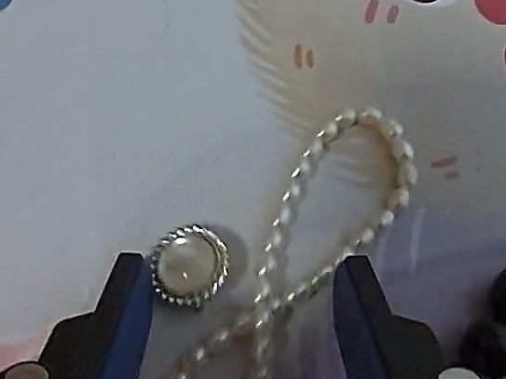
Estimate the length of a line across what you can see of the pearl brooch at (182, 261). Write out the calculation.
Physical size ≈ 1.8 cm
Opposite edges: (160, 239), (214, 293)
Size in pixels = √((214 - 160)² + (293 - 239)²) = 76 px
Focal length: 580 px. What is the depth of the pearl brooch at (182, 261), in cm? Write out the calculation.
Depth = focal length × physical size / size in pixels = 580 × 1.8 / 76 = 13.7 cm
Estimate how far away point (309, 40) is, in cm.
15.7
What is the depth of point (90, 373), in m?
0.080
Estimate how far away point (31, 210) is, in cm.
13.3
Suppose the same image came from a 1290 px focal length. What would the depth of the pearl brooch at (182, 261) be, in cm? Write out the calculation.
Depth = focal length × physical size / size in pixels = 1290 × 1.8 / 76 = 30.6 cm
